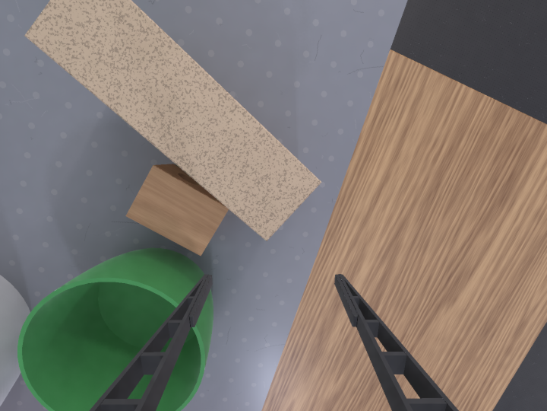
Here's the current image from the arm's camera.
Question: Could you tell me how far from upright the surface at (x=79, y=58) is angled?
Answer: Roughly 90°

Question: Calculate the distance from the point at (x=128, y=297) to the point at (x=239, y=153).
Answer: Roughly 0.20 meters

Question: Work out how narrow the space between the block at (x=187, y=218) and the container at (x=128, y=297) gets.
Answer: Roughly 0.02 meters

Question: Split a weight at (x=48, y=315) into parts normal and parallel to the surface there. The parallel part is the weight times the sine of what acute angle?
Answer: Roughly 89°

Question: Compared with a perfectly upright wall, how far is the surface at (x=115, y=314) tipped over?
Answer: Roughly 90°

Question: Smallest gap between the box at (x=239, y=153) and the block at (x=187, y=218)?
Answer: Roughly 0.01 meters

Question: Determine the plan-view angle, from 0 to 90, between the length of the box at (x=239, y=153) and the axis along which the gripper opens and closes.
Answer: Roughly 43°

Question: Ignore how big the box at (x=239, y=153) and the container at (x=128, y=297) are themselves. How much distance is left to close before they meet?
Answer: Roughly 0.08 meters

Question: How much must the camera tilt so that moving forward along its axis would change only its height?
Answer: Roughly 11°

